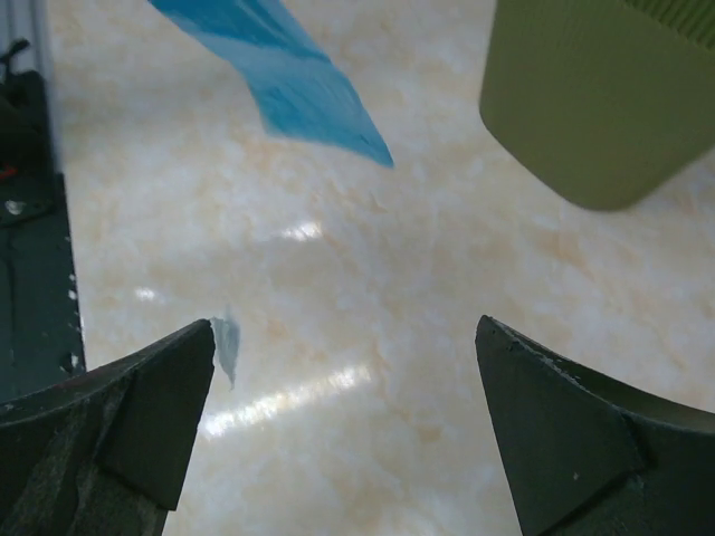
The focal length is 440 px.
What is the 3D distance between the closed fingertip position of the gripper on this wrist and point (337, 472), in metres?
0.254

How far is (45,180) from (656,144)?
564 mm

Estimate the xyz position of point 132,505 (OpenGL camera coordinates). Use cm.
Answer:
(-4.8, -5.0, -9.2)

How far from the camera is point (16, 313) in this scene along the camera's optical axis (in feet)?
1.368

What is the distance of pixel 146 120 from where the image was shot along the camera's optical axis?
0.488m

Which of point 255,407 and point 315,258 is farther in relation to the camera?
point 315,258

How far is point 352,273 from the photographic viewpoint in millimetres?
413

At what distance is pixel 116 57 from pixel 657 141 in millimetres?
571

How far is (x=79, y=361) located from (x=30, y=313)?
0.074 metres

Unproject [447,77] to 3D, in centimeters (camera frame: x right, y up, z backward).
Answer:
(9.9, 21.4, -47.9)

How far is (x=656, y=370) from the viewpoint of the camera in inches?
14.41

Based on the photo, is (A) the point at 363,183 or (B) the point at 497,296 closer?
(B) the point at 497,296

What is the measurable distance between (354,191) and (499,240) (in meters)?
0.149

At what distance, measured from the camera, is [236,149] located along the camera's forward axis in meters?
0.467

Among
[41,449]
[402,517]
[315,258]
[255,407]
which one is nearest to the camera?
[41,449]

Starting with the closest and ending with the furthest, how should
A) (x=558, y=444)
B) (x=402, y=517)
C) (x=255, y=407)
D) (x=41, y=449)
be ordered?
1. (x=41, y=449)
2. (x=558, y=444)
3. (x=402, y=517)
4. (x=255, y=407)

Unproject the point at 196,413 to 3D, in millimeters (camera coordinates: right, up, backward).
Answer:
(-48, -43, -131)

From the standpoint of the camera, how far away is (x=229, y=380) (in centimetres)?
38.7

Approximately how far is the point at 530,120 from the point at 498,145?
6.7 centimetres

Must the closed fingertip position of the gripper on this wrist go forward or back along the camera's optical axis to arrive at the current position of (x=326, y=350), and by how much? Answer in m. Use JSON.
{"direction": "forward", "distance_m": 0.242}

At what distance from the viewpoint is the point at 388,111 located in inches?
18.49

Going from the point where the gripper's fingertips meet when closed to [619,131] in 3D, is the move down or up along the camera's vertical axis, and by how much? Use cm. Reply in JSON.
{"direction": "up", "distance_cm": 12.2}

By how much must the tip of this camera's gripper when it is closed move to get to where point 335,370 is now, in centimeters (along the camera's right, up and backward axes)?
(-1.5, -6.6, -23.5)

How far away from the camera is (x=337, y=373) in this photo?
383mm

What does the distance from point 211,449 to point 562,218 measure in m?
0.381

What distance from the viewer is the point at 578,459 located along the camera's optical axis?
85 millimetres

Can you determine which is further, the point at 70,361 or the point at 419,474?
the point at 70,361
